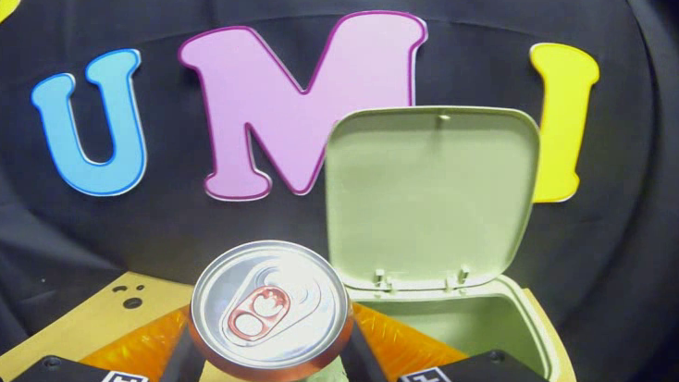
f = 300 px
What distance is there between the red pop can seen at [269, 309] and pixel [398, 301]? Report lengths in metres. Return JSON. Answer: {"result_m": 0.213}
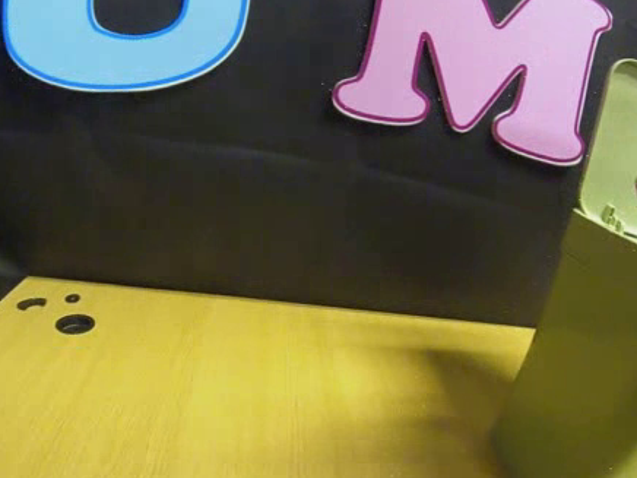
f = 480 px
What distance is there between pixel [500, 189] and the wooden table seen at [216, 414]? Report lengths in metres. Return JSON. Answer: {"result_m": 0.492}
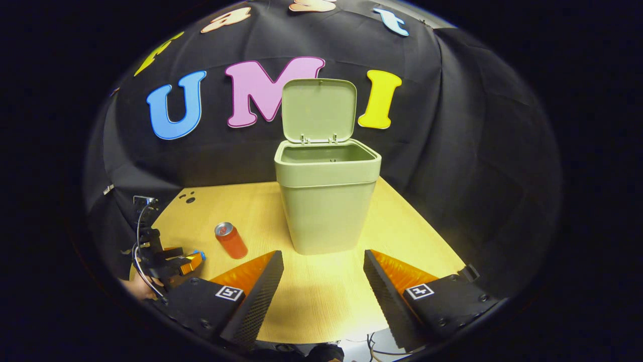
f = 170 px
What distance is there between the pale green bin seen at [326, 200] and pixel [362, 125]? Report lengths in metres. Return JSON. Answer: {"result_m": 0.483}
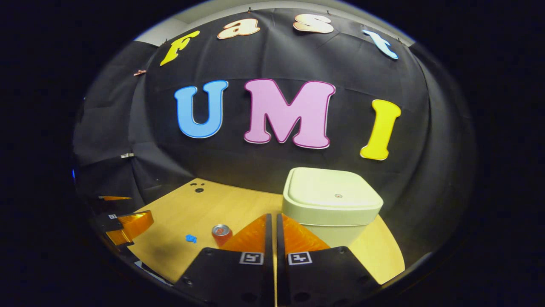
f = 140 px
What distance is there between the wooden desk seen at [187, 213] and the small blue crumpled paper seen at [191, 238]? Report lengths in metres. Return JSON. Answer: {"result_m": 0.181}
